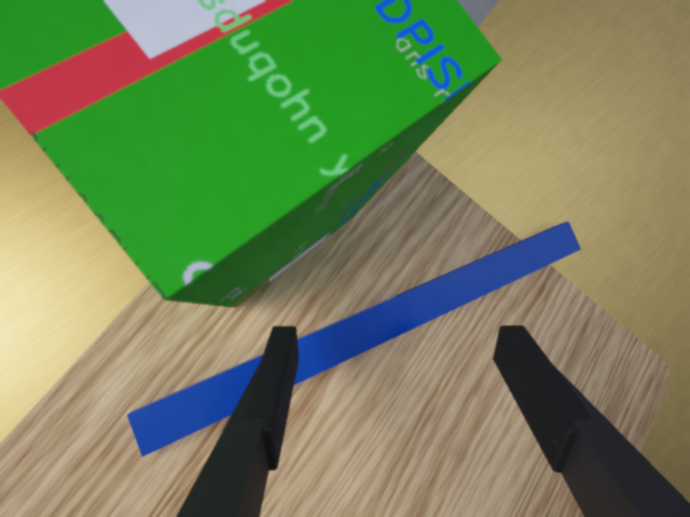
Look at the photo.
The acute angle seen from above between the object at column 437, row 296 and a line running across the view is 23 deg.
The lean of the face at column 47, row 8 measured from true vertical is 90 deg.
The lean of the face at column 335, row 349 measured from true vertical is 90 deg.
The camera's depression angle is 75 deg.
